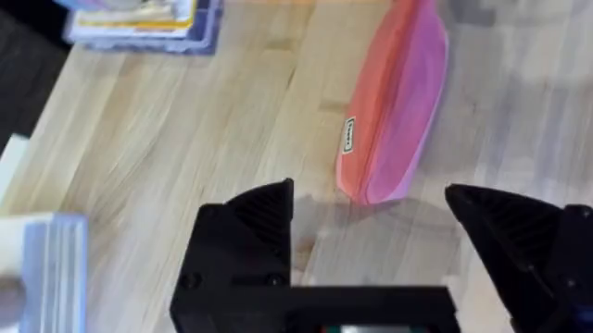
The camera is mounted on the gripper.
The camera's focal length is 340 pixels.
The camera depth at the bag at 394,103 is 30.7 centimetres.
Between the point at 127,68 and the point at 447,44, the lens is nearest to the point at 447,44.
In terms of distance to the camera, between the point at 65,150 and the point at 351,239 the larger belongs to the point at 65,150.
The point at 157,288 lies at roughly 38.8 centimetres from the camera.
Looking through the camera, the point at 116,225 is about 41.2 centimetres away.
Measured from the camera, the point at 291,126 is 40.2 centimetres away.
